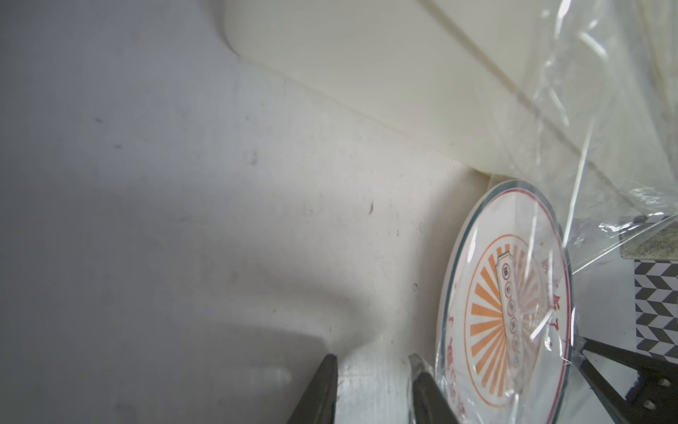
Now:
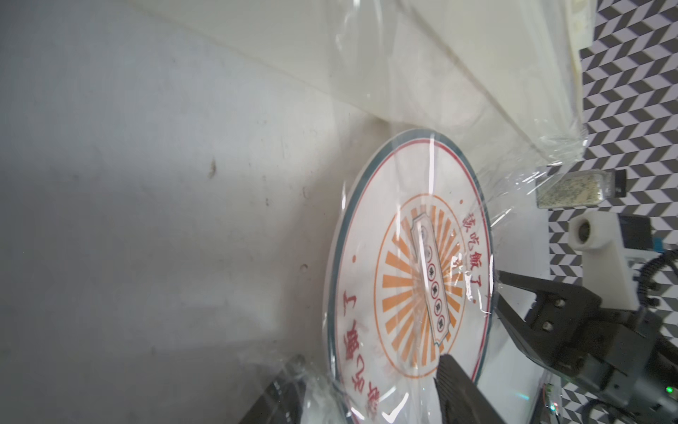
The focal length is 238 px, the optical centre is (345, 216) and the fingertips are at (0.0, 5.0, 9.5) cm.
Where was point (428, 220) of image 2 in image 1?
[511, 259]
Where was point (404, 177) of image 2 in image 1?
[496, 219]
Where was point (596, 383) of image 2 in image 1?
out of view
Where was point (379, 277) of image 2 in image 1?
[469, 304]
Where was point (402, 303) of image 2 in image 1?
[486, 332]
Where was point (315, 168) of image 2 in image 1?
[428, 209]
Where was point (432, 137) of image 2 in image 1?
[527, 187]
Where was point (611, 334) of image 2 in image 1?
out of view
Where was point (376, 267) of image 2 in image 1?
[468, 295]
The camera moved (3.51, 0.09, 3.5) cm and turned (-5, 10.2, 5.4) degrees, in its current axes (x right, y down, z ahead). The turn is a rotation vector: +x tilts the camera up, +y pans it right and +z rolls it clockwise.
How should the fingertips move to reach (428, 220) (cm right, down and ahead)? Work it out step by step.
Same point in image 1: (511, 259)
Lens distortion: small
Corrected for the turn = (511, 259) rotated by (5, -10.2, -5.4) degrees = (455, 222)
Disparity in x = 455 - 428 = 27 px
Pixels from centre = 455 - 345 = 110 px
Depth = (focal length × move right - pixels from centre × move ahead) / disparity = (238 × 3.51 - 110 × 3.5) / 27 = (835.38 - 385) / 27 = 450.38 / 27 = 16.7 cm
Right of the camera = (x - centre x) × depth / focal length = (428 - 345) × 16.7 / 238 = 5.8 cm
Down from the camera = (y - centre y) × depth / focal length = (220 - 216) × 16.7 / 238 = 0.3 cm
From the fingertips = (right, down, depth) - fingertips = (5.8, 0.3, 16.7) - (0.0, 5.0, 9.5) = (5.8, -4.7, 7.2) cm
Is that point where the fingertips would close? no
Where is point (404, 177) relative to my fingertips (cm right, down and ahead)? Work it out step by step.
Same point in image 1: (496, 219)
Lens distortion: small
Corrected for the turn = (496, 219) rotated by (5, -10.2, -5.4) degrees = (441, 188)
Disparity in x = 441 - 404 = 37 px
Pixels from centre = 441 - 345 = 96 px
Depth = (focal length × move right - pixels from centre × move ahead) / disparity = (238 × 3.51 - 96 × 3.5) / 37 = (835.38 - 336) / 37 = 499.38 / 37 = 13.5 cm
Right of the camera = (x - centre x) × depth / focal length = (404 - 345) × 13.5 / 238 = 3.3 cm
Down from the camera = (y - centre y) × depth / focal length = (177 - 216) × 13.5 / 238 = -2.2 cm
From the fingertips = (right, down, depth) - fingertips = (3.3, -2.2, 13.5) - (0.0, 5.0, 9.5) = (3.3, -7.2, 4.0) cm
Is that point where the fingertips would close? no
